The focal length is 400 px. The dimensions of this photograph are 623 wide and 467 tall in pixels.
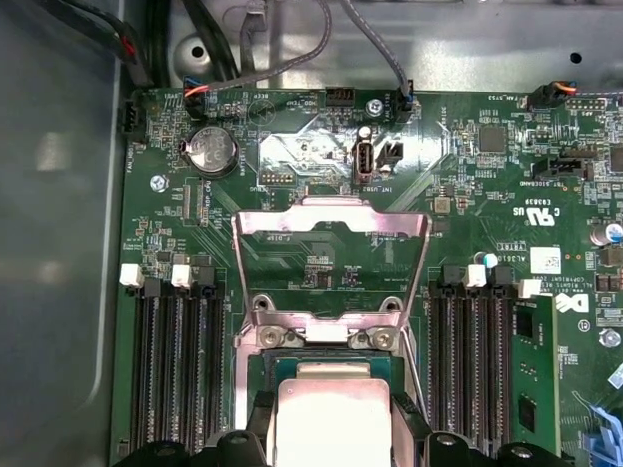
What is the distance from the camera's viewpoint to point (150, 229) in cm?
17.3

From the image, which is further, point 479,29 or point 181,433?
point 479,29

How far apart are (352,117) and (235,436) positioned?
13.4cm

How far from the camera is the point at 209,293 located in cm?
15.8

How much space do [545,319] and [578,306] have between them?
43mm

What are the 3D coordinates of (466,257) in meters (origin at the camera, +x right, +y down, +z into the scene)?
(0.067, 0.010, 0.170)

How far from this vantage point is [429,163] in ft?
0.573

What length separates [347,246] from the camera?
0.171 m

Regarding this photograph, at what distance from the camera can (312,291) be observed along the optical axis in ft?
0.556

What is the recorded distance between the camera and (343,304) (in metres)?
0.169

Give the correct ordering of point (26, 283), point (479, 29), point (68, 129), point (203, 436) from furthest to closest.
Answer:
point (479, 29) → point (203, 436) → point (68, 129) → point (26, 283)

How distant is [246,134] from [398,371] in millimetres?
121

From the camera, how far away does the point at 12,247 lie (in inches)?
4.52

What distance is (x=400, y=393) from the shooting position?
0.146 m

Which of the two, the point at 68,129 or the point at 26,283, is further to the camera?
the point at 68,129

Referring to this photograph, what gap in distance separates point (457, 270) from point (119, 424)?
153mm

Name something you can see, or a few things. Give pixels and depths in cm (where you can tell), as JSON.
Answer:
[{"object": "green motherboard", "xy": [491, 195], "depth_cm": 17.3}, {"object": "cpu cover", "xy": [331, 218]}]

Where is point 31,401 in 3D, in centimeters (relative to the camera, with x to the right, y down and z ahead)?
(-8.9, 5.3, 12.3)
